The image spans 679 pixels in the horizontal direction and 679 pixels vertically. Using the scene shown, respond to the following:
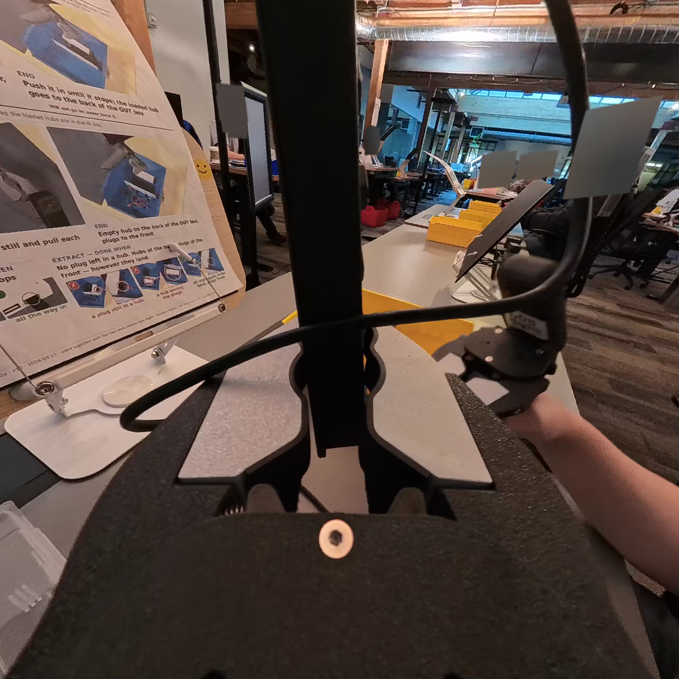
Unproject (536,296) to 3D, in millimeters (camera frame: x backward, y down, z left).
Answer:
(-98, -15, -68)

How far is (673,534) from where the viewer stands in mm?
288

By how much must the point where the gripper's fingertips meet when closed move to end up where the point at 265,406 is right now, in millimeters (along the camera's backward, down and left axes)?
(64, 27, 20)

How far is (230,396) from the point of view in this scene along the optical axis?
83 mm

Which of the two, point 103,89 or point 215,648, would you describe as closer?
point 215,648

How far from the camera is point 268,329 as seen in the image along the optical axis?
24.00 inches

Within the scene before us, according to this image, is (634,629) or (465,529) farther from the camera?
(634,629)

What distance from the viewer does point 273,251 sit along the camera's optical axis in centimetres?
316.7

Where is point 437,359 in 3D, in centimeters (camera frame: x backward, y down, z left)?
(-27.9, 1.9, -9.6)

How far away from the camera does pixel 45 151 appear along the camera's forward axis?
0.246 meters

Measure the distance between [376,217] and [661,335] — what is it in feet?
11.840

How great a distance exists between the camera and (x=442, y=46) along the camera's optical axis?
4.825 metres

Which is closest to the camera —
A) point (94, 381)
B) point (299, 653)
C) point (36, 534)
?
point (299, 653)

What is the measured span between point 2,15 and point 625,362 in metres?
2.981

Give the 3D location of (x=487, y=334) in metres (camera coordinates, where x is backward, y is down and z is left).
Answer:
(-0.285, -0.005, -0.148)

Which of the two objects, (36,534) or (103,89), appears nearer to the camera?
(36,534)

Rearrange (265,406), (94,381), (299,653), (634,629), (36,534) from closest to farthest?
(299,653)
(265,406)
(36,534)
(634,629)
(94,381)

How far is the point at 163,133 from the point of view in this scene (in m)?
0.330

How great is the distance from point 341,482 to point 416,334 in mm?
335

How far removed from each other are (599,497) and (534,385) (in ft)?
0.626

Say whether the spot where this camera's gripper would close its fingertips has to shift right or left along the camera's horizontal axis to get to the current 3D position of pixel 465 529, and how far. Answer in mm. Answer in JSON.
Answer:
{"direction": "right", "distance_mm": 24}

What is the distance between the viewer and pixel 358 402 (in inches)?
4.25

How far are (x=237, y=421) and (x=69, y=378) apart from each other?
27.7 cm

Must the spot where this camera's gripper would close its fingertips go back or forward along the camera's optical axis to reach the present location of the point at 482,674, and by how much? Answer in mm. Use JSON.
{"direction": "back", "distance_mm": 107}

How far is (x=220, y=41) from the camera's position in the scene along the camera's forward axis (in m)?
4.385

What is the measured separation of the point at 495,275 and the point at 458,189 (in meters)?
1.255

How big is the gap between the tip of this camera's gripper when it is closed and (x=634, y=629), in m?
0.412
